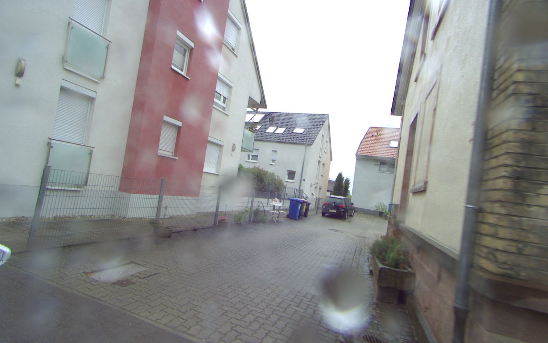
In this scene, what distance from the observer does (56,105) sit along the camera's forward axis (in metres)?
6.81

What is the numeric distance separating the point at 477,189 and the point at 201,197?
11.4 metres

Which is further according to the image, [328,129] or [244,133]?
[328,129]

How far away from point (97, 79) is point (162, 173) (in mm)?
3200

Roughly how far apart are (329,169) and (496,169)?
112 feet

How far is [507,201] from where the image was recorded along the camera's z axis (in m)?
1.92

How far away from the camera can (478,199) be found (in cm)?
217

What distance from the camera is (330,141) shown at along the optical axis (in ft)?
111

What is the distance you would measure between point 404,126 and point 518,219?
8.84 m

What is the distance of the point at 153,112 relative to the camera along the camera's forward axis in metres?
8.81

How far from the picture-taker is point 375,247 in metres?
10.1

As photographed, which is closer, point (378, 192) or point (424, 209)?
point (424, 209)

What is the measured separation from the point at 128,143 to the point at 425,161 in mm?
8108

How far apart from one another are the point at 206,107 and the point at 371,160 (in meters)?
22.1

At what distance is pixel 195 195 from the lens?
11.2 meters

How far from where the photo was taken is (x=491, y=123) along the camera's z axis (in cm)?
222

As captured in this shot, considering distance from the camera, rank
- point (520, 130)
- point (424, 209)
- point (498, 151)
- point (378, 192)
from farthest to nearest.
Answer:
point (378, 192) > point (424, 209) > point (498, 151) > point (520, 130)

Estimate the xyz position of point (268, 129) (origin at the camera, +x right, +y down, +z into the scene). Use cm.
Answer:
(-72, -518, 3056)

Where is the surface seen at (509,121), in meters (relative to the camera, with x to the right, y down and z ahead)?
(1.69, -0.40, 2.03)

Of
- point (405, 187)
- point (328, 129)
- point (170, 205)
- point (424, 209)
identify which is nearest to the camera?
point (424, 209)

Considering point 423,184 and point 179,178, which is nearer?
point 423,184

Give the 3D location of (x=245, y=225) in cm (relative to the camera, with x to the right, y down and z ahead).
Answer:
(-108, 158, 1009)

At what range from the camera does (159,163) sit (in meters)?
9.29
